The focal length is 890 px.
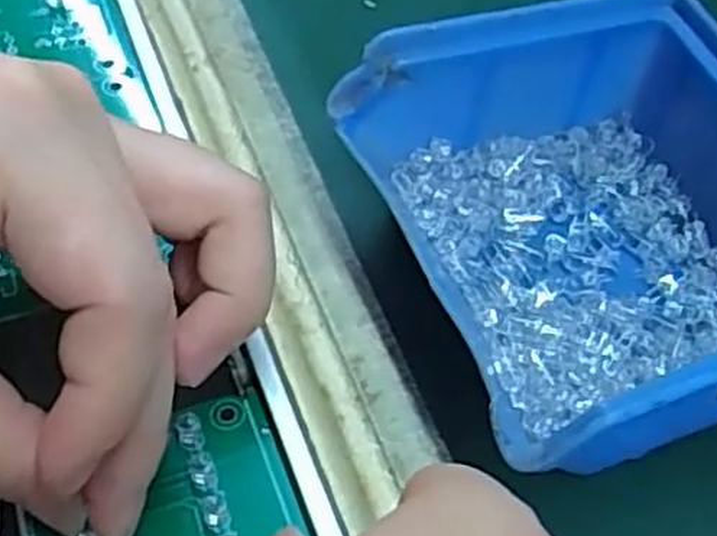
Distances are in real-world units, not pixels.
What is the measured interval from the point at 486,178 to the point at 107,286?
0.107 m

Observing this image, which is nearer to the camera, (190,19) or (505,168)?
(505,168)

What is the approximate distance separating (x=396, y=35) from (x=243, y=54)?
0.257ft

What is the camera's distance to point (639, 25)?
217 millimetres

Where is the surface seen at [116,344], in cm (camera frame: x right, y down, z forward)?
(-4.1, 1.3, 15.4)

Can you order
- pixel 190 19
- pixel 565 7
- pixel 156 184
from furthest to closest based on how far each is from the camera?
pixel 190 19 → pixel 565 7 → pixel 156 184

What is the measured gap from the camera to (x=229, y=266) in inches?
7.43

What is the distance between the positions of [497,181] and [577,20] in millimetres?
43

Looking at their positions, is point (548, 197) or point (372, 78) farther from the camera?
point (548, 197)

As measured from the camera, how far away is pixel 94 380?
15.5cm

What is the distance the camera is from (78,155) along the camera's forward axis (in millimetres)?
155

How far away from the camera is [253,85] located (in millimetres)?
253

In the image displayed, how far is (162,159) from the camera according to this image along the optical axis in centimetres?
18.8

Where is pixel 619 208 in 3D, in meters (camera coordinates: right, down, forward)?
(0.068, -0.015, 0.226)

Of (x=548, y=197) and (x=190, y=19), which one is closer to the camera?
(x=548, y=197)

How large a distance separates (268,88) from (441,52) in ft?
0.221

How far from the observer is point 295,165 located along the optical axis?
23.7 cm

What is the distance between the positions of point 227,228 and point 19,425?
0.055 metres

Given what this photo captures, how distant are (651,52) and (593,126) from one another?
2.4 cm

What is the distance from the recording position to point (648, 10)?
0.216 m

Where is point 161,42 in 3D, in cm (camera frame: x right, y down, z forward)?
(-5.8, -6.6, 26.8)

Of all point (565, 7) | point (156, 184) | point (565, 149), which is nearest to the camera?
point (156, 184)

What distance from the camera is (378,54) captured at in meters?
0.198
